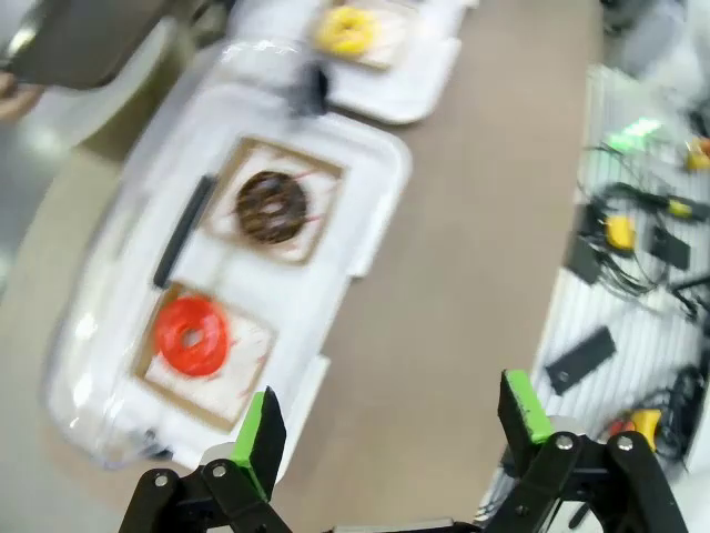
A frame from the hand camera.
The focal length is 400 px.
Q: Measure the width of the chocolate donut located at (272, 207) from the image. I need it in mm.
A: 84
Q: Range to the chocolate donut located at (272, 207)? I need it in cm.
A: 45.9
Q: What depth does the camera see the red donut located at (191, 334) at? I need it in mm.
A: 429
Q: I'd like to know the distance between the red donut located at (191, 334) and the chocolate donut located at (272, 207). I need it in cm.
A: 17.4
